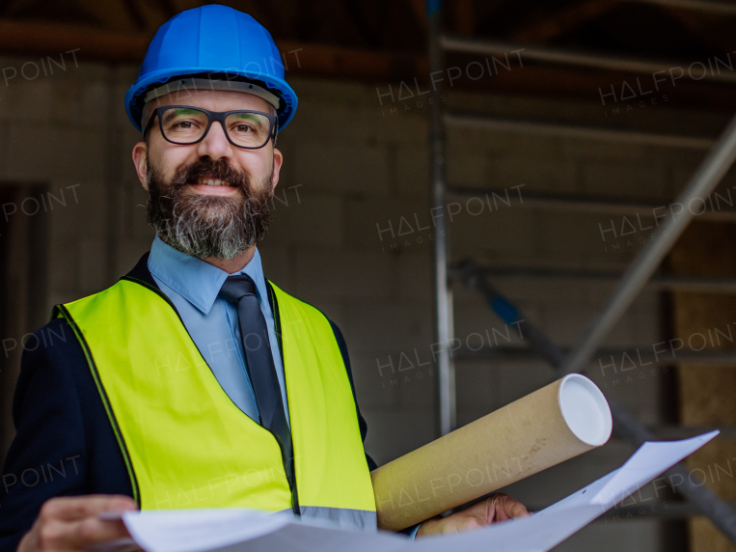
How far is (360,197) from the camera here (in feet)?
15.1

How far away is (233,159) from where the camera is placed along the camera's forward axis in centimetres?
145

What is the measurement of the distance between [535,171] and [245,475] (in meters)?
3.90

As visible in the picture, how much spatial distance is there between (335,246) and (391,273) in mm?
306

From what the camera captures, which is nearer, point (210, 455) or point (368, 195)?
point (210, 455)

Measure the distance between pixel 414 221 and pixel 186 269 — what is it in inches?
129

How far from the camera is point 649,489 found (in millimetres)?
4716

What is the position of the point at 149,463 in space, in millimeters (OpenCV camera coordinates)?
(-281, 241, 1241)

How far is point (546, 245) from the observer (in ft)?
16.2

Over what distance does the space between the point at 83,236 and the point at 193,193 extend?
293cm

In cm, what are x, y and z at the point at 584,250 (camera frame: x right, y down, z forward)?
(112, -13, 501)

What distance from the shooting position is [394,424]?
14.7 ft

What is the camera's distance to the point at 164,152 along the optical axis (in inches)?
56.8

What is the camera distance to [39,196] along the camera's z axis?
4.30 metres

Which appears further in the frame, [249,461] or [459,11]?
[459,11]

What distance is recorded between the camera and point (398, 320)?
181 inches

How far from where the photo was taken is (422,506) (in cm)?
124

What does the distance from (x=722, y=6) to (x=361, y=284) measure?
6.78 feet

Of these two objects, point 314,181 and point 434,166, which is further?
point 314,181

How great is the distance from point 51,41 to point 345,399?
10.3ft

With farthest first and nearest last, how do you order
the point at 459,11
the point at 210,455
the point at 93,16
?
the point at 93,16 → the point at 459,11 → the point at 210,455

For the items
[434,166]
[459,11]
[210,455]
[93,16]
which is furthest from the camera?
[93,16]

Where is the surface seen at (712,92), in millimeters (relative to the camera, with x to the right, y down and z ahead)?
(1804, -961, 5102)
